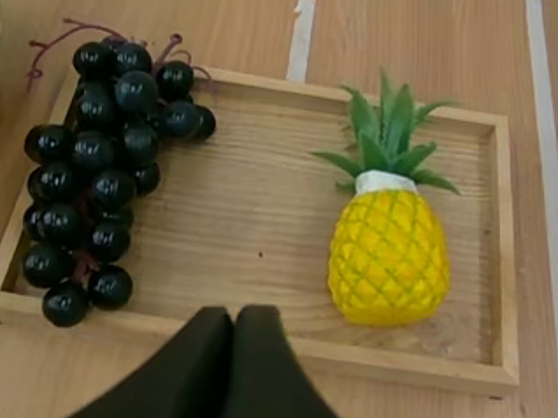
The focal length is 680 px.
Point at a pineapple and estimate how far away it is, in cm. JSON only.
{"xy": [390, 276], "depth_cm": 30.7}
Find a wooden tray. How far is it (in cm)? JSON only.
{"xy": [234, 229], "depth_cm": 37.0}
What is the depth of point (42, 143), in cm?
32.9
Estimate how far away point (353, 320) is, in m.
0.330
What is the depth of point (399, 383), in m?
0.344
